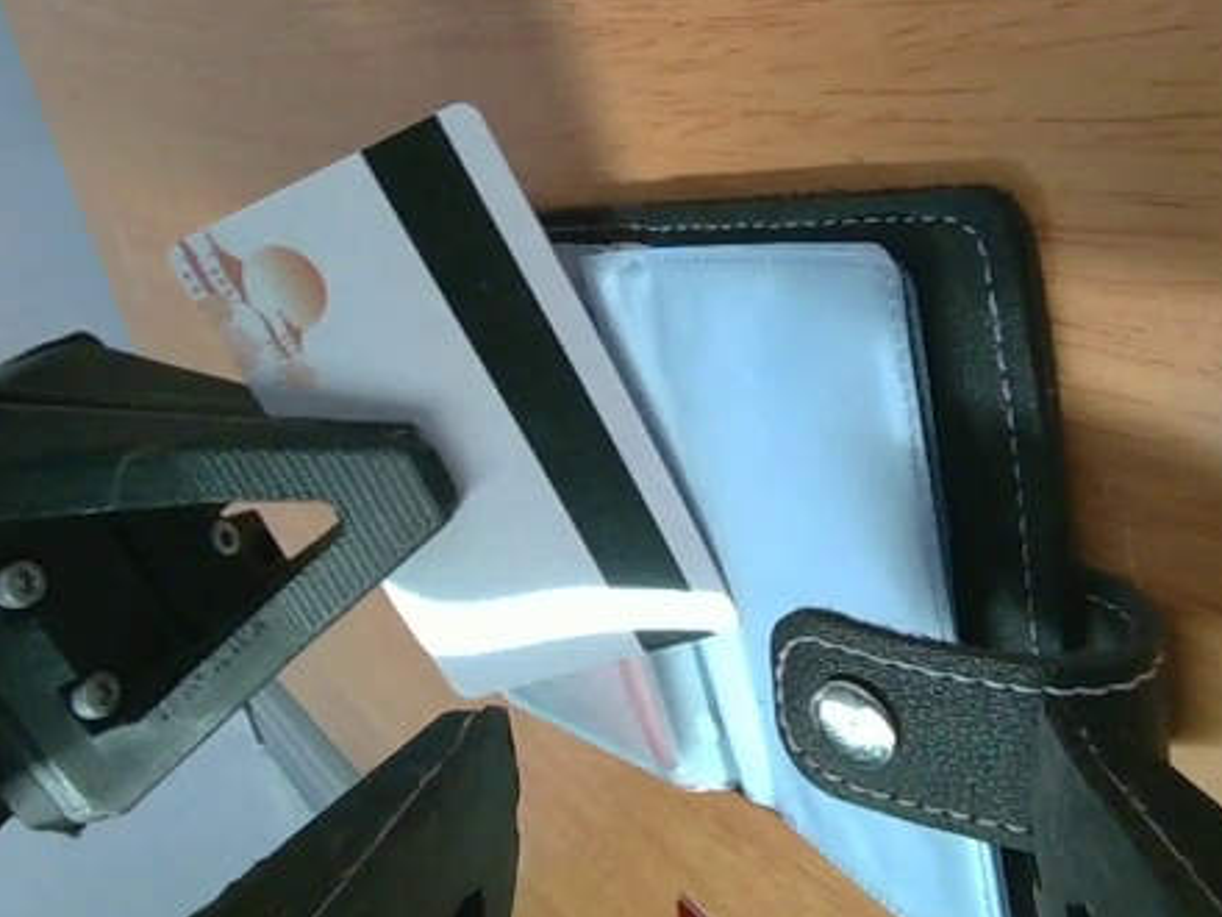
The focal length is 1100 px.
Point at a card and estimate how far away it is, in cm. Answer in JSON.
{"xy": [395, 290], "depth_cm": 15.2}
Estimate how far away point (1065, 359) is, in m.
0.106
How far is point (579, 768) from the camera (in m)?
0.257
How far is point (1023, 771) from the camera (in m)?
0.099
